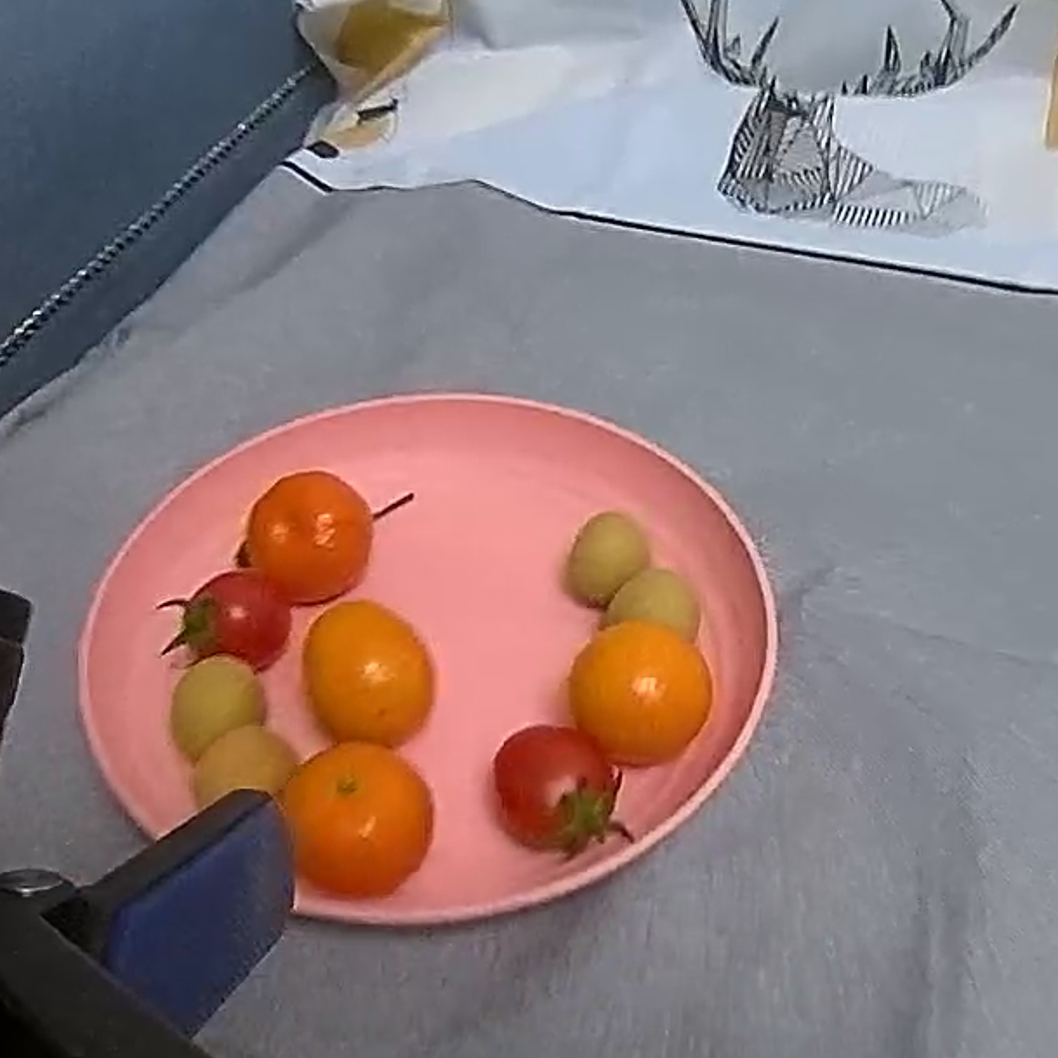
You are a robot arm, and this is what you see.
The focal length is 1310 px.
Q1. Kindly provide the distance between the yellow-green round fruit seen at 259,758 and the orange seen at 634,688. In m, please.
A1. 0.100 m

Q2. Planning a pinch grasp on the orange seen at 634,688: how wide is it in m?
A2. 0.037 m

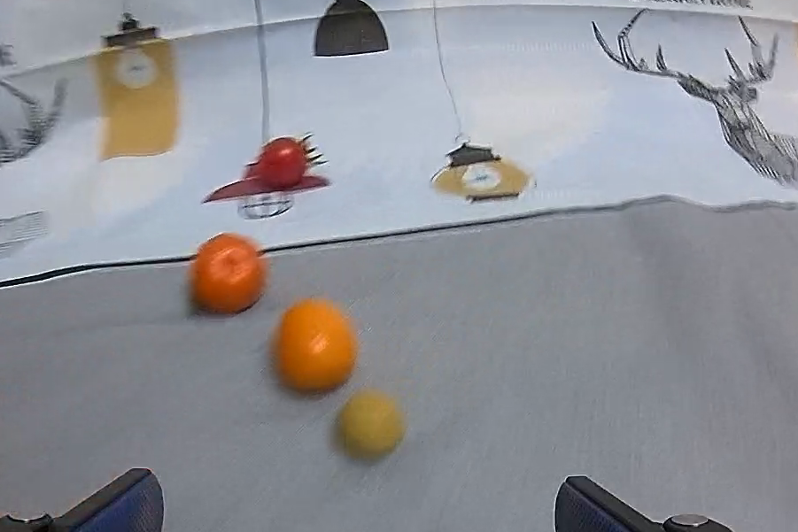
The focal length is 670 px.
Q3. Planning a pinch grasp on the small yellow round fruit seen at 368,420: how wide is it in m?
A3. 0.028 m

